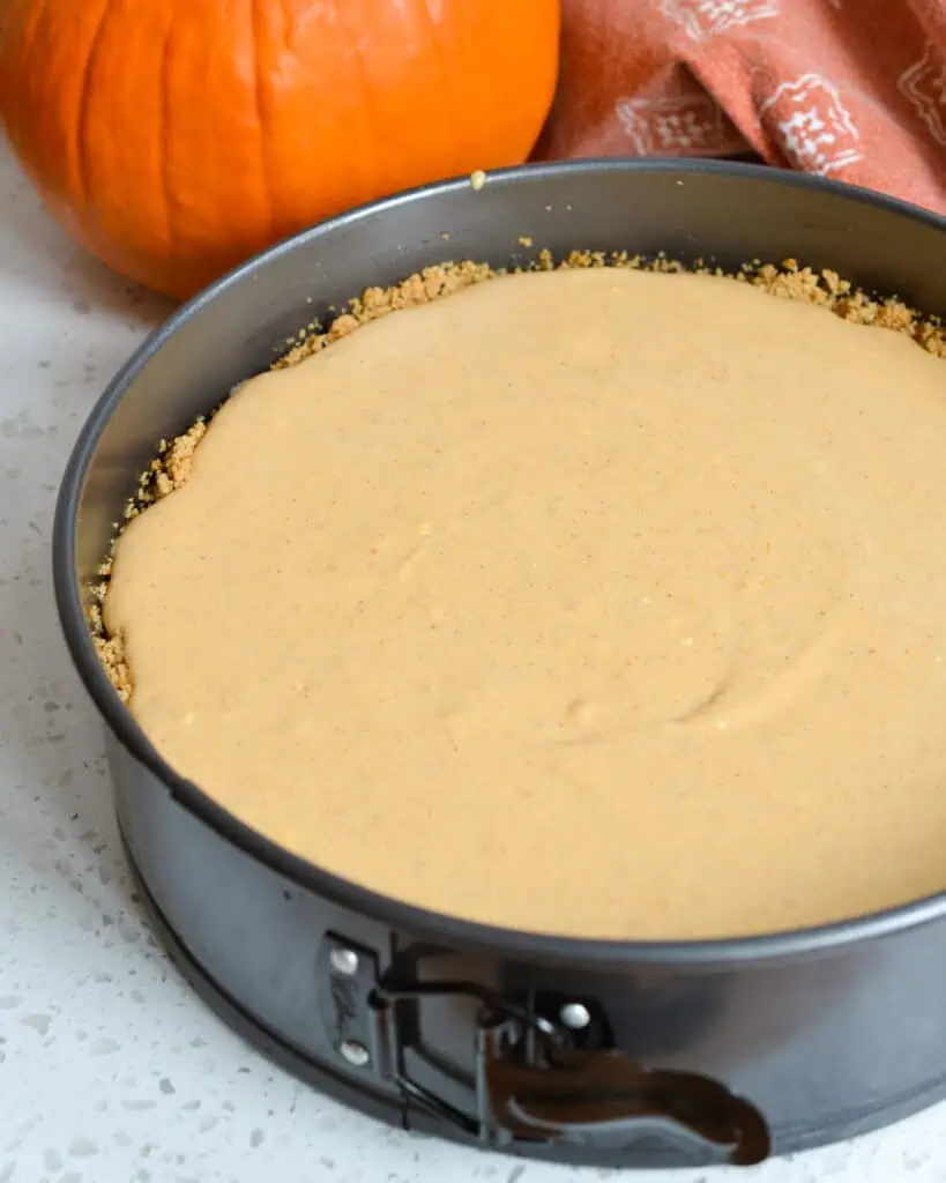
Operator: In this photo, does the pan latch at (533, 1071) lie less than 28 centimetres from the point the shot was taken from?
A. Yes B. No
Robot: B. No
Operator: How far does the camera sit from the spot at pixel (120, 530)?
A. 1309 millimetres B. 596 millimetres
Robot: B. 596 millimetres
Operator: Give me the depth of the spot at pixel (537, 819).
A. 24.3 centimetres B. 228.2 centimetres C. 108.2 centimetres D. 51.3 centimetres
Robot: D. 51.3 centimetres
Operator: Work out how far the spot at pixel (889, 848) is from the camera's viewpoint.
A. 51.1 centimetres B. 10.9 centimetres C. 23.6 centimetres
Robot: A. 51.1 centimetres
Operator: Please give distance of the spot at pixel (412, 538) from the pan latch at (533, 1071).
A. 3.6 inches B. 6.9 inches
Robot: B. 6.9 inches
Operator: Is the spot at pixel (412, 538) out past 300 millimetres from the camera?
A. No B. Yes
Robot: B. Yes
